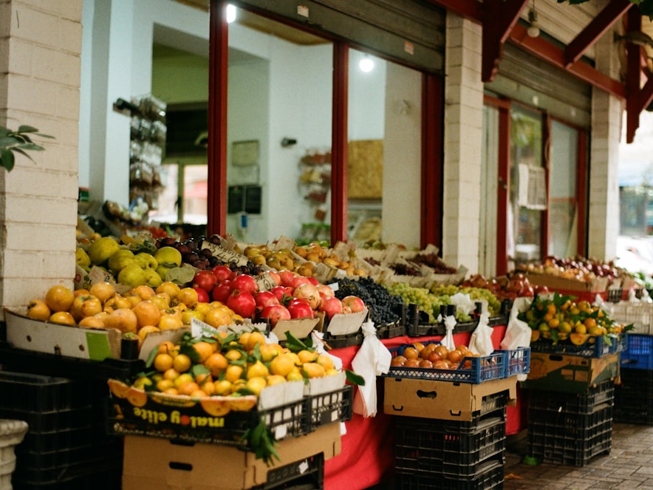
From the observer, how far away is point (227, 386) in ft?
10.0

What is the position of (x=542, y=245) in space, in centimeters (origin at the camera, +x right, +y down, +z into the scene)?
(314, 1, 1167)

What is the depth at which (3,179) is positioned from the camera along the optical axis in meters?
3.78

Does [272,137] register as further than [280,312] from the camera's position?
Yes

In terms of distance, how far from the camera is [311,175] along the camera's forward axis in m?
11.4

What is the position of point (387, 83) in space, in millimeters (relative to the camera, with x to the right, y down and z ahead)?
(667, -1761, 8816)

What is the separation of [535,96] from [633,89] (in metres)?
3.16

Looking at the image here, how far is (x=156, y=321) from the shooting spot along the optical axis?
3.66m

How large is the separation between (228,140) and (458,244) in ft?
13.4

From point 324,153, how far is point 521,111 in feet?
8.98

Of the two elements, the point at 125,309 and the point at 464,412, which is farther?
the point at 464,412

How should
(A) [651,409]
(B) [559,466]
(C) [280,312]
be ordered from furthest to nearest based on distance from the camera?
(A) [651,409] → (B) [559,466] → (C) [280,312]

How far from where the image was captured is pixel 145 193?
890 centimetres

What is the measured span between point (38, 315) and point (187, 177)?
308 inches

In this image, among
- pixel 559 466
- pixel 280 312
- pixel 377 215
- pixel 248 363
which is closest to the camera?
pixel 248 363

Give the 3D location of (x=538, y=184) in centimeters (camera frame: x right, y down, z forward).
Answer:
(299, -85, 1132)

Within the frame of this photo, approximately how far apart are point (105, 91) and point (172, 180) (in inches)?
124

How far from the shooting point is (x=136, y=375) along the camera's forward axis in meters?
3.31

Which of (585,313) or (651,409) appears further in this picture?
(651,409)

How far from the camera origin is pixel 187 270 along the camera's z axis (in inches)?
181

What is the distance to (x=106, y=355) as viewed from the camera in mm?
3358

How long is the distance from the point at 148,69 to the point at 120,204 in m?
1.60

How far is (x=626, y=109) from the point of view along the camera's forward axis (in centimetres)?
1313
